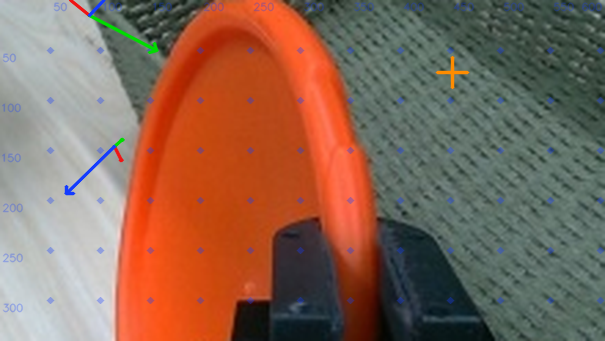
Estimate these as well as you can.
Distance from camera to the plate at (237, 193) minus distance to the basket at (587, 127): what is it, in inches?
About -8.8 inches.
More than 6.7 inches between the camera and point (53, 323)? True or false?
True.
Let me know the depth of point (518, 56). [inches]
About 18.2 inches.
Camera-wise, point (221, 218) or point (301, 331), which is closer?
Point (301, 331).
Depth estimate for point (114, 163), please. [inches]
About 17.2 inches.
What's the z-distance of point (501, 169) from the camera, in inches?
About 15.9 inches.
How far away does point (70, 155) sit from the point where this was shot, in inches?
About 17.6 inches.
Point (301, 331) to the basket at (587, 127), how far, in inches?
About 15.8 inches.
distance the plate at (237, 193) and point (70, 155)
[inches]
About 11.7 inches.
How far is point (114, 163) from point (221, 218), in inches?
About 10.3 inches.
